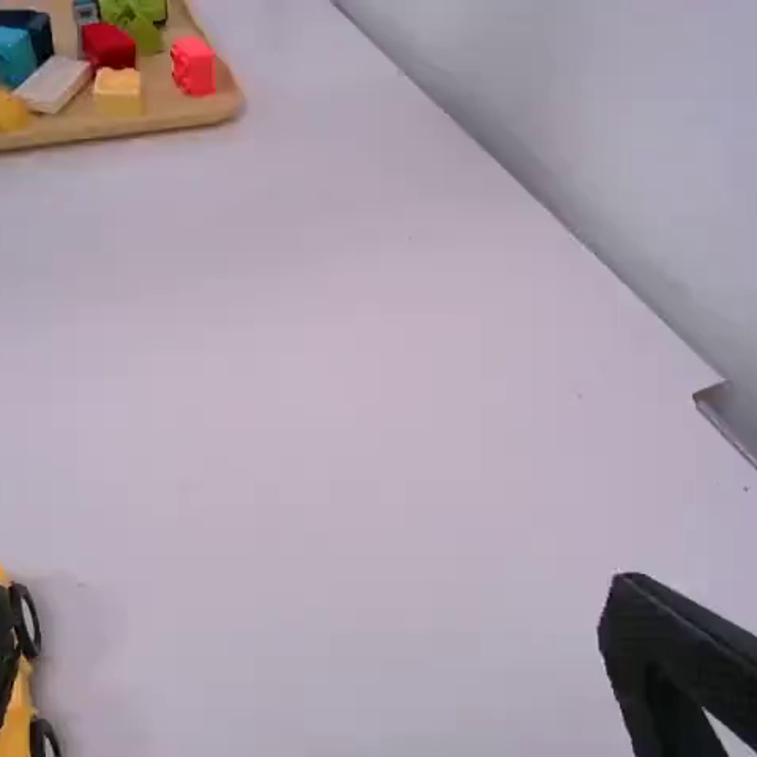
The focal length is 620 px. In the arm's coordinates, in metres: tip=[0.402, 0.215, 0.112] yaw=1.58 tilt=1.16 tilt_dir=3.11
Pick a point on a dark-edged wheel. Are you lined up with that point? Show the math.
Dark-edged wheel: pixel (26, 615)
Going straight down, the gripper lands: below the picture
Error right in the picture ≈ -0.091 m
Error up in the picture ≈ 0.046 m
Picture right, in the arm's axes = (cos(yaw), sin(yaw)) = (cos(1.58), sin(1.58)) = (-0.009, 1.000)
Picture up, in the arm's axes = (-sin(yaw), cos(yaw)) = (-1.000, -0.009)
Move = error right · picture right + error up · picture up = -0.091 · (-0.009, 1.000) + 0.046 · (-1.000, -0.009) = (-0.045, -0.091) m
Goal = tip + move = (0.402, 0.215) + (-0.045, -0.091) = (0.357, 0.124) m
Length of the move = √((-0.045)² + (-0.091)²) = 0.102 m
Lined up (within 0.02 m)? 0.102 ≥ 0.02, so no
